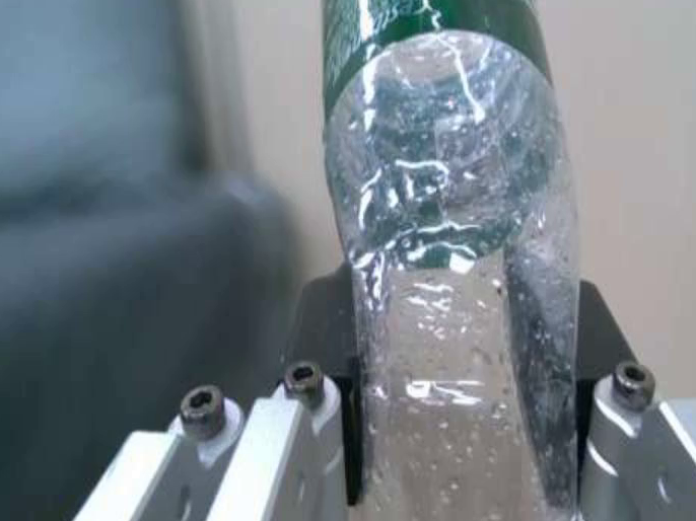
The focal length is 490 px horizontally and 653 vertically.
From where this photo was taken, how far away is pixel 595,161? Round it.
Roughly 23 in
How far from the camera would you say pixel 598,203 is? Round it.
Roughly 23 in
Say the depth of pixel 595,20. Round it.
Roughly 20 in
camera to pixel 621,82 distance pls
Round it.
Roughly 21 in
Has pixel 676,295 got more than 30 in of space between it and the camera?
No
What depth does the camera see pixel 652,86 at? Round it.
Roughly 20 in
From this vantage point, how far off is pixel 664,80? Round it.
Roughly 20 in
